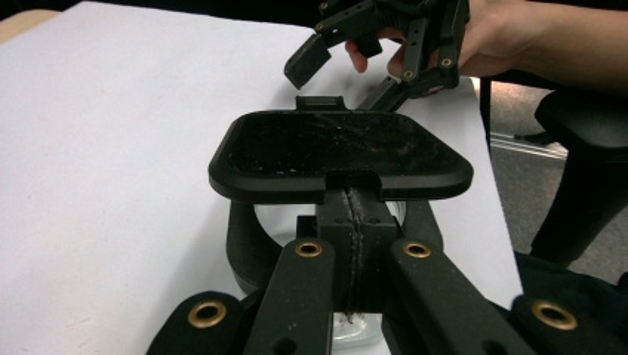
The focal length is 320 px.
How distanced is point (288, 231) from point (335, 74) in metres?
0.19

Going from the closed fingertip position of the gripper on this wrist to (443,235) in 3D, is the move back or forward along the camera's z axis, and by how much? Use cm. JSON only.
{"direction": "forward", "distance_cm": 9.5}

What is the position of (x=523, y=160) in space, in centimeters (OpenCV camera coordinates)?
(78.5, -6.5, 119.7)

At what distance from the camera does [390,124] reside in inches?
4.54

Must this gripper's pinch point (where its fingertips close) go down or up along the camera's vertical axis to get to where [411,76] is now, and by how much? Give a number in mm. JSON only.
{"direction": "up", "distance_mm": 71}

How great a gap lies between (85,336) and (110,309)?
0.049 ft

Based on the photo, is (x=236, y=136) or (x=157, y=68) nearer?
(x=236, y=136)

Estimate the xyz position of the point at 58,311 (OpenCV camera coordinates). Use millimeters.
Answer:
(-136, 71, 169)

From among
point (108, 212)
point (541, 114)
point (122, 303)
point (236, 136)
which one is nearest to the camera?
point (236, 136)

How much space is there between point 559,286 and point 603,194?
126mm

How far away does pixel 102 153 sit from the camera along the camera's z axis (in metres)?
0.25

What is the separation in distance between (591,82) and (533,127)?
122.9 centimetres

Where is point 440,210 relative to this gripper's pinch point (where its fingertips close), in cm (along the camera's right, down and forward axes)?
(7.8, 1.5, 10.8)

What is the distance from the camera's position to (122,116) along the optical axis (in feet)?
0.91

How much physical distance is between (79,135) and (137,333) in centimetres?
17.9

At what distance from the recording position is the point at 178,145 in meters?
0.26

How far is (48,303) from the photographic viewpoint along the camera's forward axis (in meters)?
0.17

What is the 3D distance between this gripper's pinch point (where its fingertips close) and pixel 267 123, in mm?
37

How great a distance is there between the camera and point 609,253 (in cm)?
96.3

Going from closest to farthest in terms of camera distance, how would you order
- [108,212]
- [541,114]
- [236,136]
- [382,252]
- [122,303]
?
[382,252] → [236,136] → [122,303] → [108,212] → [541,114]

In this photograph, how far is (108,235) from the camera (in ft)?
0.65

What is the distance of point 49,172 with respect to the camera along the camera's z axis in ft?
0.76

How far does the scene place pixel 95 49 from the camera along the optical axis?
0.35m

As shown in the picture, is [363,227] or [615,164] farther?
[615,164]

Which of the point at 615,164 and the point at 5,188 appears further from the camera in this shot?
the point at 615,164

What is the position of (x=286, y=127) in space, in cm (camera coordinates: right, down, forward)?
(-0.9, -1.7, 11.1)

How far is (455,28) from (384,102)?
2.34 inches
